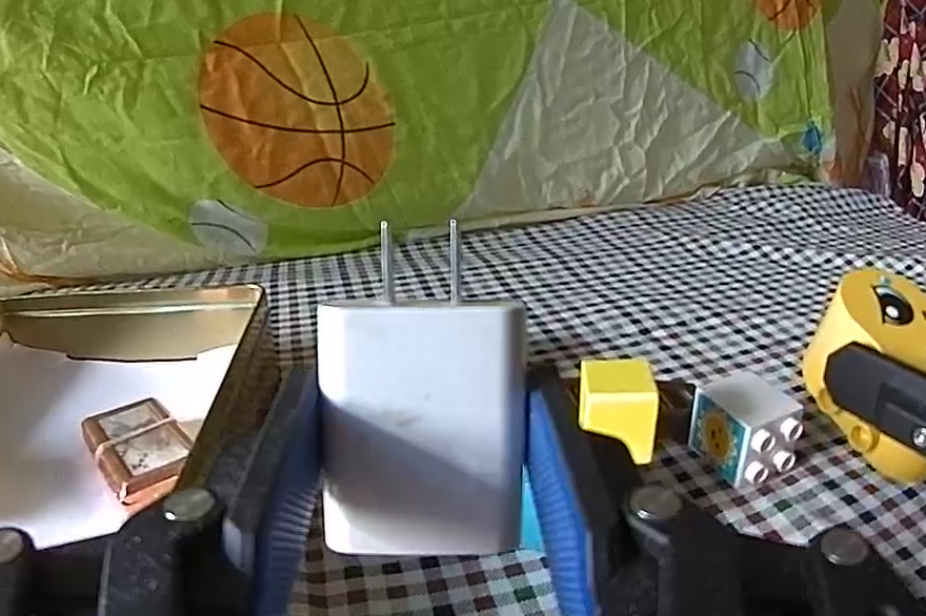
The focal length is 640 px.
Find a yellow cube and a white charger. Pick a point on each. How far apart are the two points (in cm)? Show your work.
Yellow cube: at (618, 390), depth ≈ 20.1 cm
White charger: at (425, 413), depth ≈ 10.7 cm
Offset across the image ≈ 6.8 cm
Depth offset = 20.1 - 10.7 = 9.4 cm
Total distance = sqrt(offset across the image^2 + depth offset^2) = sqrt(6.8^2 + 9.4^2) = 11.6 cm
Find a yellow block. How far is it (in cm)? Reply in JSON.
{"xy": [874, 309], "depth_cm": 14.9}
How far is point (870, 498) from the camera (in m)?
0.194
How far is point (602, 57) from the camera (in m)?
0.567
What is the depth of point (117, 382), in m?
0.335
